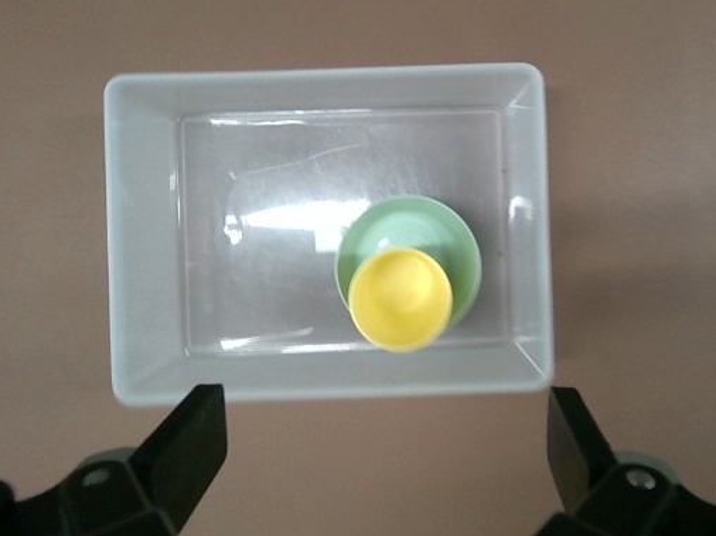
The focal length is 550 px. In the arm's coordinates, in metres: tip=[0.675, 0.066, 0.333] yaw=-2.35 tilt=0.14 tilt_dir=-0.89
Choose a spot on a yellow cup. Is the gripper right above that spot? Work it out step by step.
Yellow cup: at (399, 292)
Spot straight below the gripper: (405, 310)
Error right in the picture ≈ -0.004 m
Error up in the picture ≈ 0.014 m
Picture right, in the arm's axes = (cos(yaw), sin(yaw)) = (cos(-2.35), sin(-2.35)) = (-0.703, -0.711)
Picture up, in the arm's axes = (-sin(yaw), cos(yaw)) = (0.711, -0.703)
Move = error right * picture right + error up * picture up = -0.004 * (-0.703, -0.711) + 0.014 * (0.711, -0.703) = (0.013, -0.007) m
New position = tip + move = (0.675, 0.066) + (0.013, -0.007) = (0.688, 0.059) m
Distance to move = sqrt(0.013^2 + (-0.007)^2) = 0.015 m
Lined up (within 0.02 m)? 0.015 < 0.02, so yes
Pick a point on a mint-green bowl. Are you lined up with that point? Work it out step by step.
Mint-green bowl: at (412, 221)
Spot straight below the gripper: (405, 310)
Error right in the picture ≈ 0.006 m
Error up in the picture ≈ 0.071 m
Picture right, in the arm's axes = (cos(yaw), sin(yaw)) = (cos(-2.35), sin(-2.35)) = (-0.703, -0.711)
Picture up, in the arm's axes = (-sin(yaw), cos(yaw)) = (0.711, -0.703)
Move = error right * picture right + error up * picture up = 0.006 * (-0.703, -0.711) + 0.071 * (0.711, -0.703) = (0.046, -0.054) m
New position = tip + move = (0.675, 0.066) + (0.046, -0.054) = (0.721, 0.012) m
Distance to move = sqrt(0.046^2 + (-0.054)^2) = 0.071 m
Lined up (within 0.02 m)? 0.071 >= 0.02, so no
